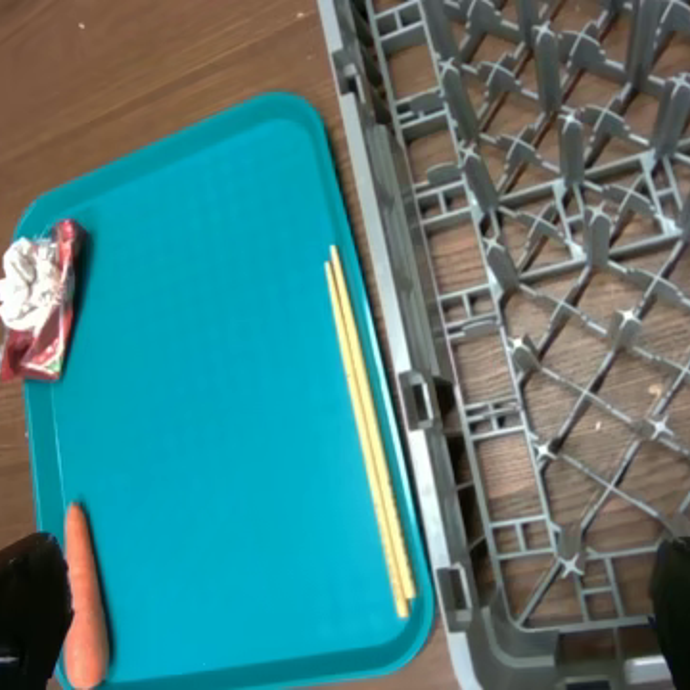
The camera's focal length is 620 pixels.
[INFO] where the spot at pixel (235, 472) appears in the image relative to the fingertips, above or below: above
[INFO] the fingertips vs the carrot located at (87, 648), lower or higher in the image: higher
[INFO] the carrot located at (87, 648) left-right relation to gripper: left
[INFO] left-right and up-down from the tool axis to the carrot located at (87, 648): 19.8 centimetres left, then 31.3 centimetres down
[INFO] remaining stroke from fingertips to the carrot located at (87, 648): 23.8 centimetres
